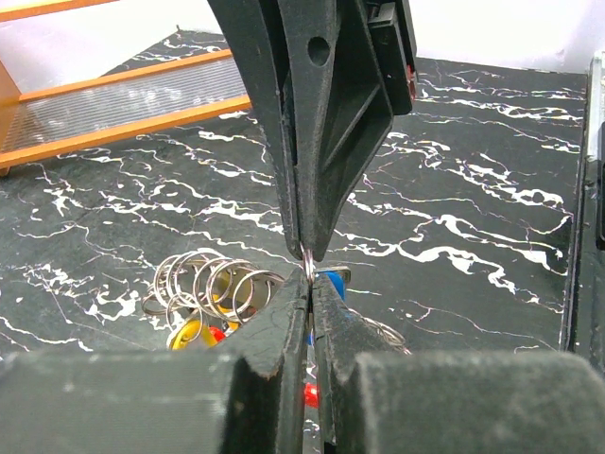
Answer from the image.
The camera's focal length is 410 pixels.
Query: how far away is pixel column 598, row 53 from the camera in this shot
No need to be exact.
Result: 22 inches
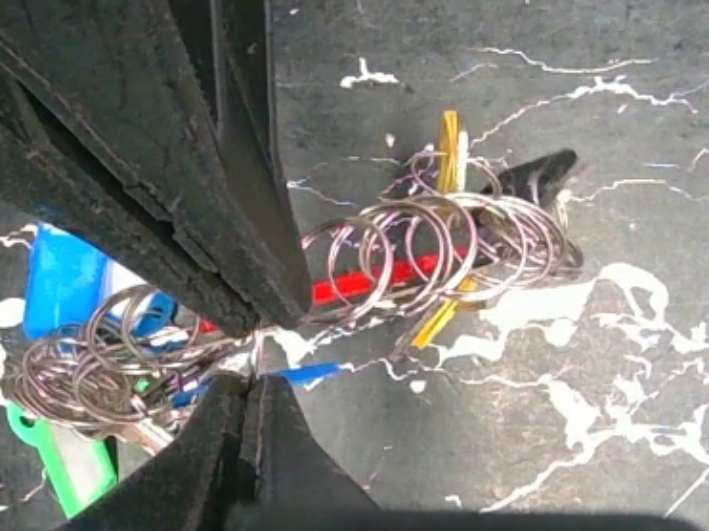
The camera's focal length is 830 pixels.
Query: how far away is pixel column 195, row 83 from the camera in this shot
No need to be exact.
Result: 4 inches
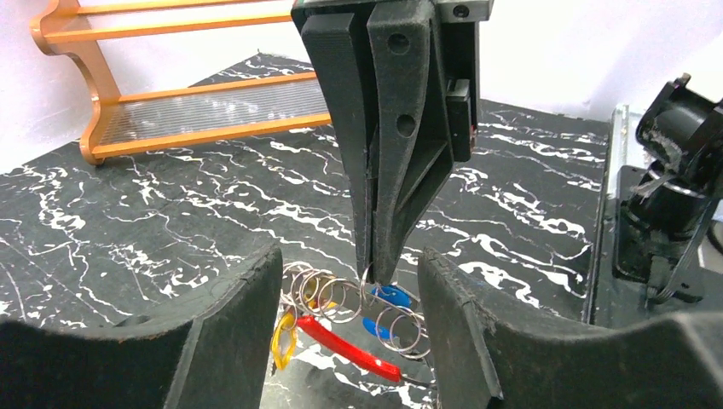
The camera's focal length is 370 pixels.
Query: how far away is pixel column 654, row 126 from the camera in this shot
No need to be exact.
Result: 13 inches
